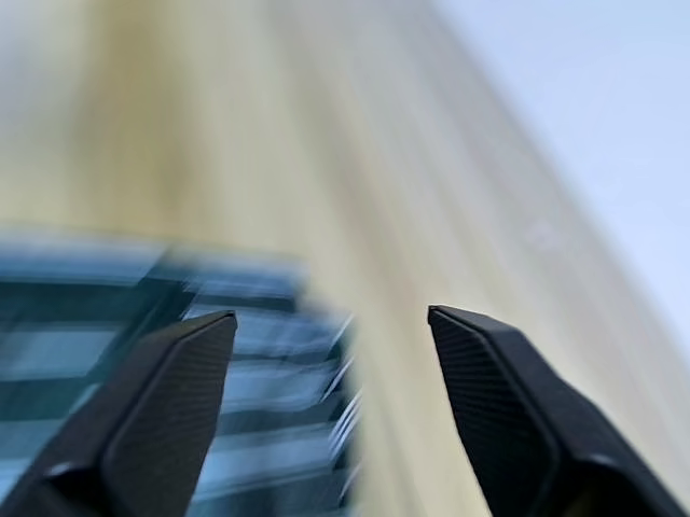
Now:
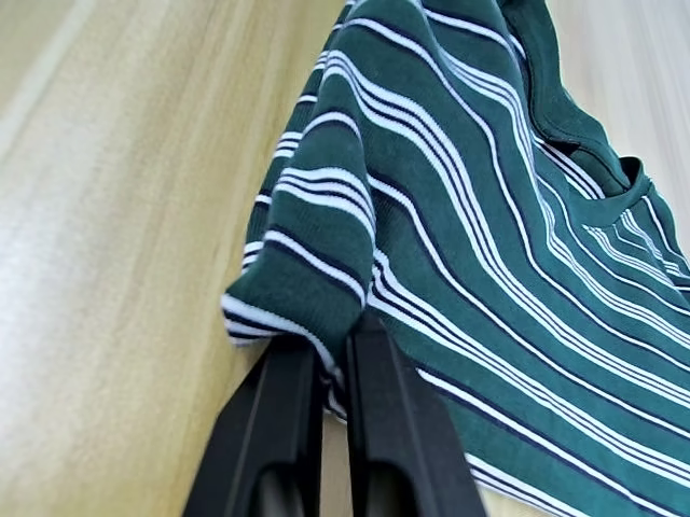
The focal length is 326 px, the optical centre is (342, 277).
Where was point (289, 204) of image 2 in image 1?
moved
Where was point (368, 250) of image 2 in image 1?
out of view
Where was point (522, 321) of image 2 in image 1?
out of view
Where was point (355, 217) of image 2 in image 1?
out of view
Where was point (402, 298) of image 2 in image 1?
out of view
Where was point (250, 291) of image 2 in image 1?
moved
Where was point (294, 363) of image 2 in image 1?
on the gripper
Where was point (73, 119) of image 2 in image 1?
out of view
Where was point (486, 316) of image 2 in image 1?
out of view
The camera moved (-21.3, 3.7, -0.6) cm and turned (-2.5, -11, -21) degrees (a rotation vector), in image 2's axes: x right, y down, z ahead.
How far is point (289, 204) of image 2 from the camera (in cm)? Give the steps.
In image 1: it moved, so can't triangulate
Depth by eye ≈ 8.0 cm
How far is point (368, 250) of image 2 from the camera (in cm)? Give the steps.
In image 1: out of view, so can't triangulate
Depth by eye ≈ 8.5 cm
